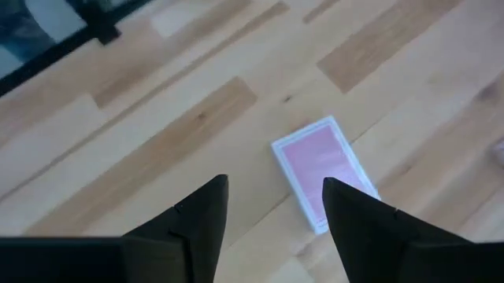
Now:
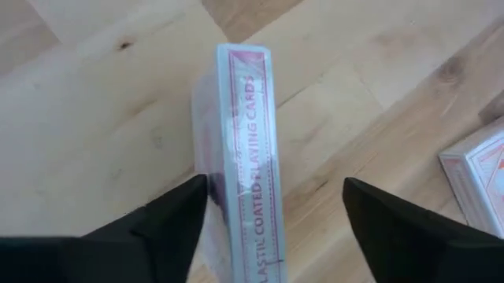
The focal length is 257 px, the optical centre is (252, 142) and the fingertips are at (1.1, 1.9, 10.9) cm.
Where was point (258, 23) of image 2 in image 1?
[355, 81]
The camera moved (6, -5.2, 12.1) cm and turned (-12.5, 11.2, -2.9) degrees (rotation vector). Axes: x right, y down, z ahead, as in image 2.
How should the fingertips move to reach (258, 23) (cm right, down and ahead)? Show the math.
Same point in image 1: (355, 81)
Lens distortion: small
With the camera's turn undone = (355, 81) rotated by (12.5, -11.2, 2.9) degrees = (310, 27)
Disparity in x = 310 - 258 = 52 px
Pixels from centre = 310 - 252 = 58 px
Depth = (focal length × move right - pixels from centre × move ahead) / disparity = (257 × 6 - 58 × 12.1) / 52 = (1542 - 701.8) / 52 = 840.2 / 52 = 16.2 cm
Right of the camera = (x - centre x) × depth / focal length = (258 - 252) × 16.2 / 257 = 0.4 cm
Down from the camera = (y - centre y) × depth / focal length = (23 - 142) × 16.2 / 257 = -7.5 cm
Offset = (right, down, depth) - fingertips = (0.4, -7.5, 16.2) - (1.1, 1.9, 10.9) = (-0.7, -9.4, 5.3) cm
Between the fingers? no
